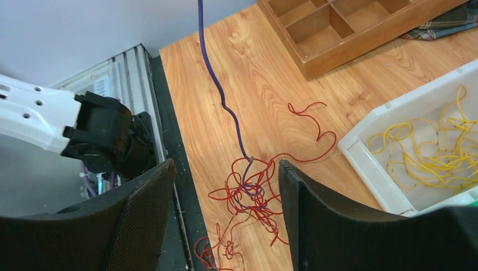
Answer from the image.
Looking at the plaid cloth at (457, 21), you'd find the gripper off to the left in this shot.
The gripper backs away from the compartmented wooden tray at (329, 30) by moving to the left.
